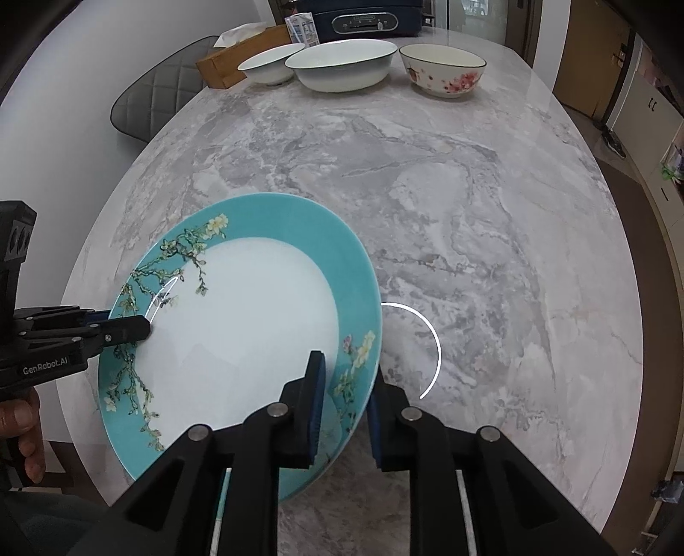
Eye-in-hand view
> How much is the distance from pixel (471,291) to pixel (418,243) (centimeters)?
5.2
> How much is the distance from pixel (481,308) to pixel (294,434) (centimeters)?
14.5
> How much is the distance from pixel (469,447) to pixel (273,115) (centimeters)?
39.8
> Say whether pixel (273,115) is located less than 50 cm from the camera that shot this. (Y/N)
Y
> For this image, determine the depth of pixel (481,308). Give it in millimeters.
162
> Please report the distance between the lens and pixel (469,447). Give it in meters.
0.065
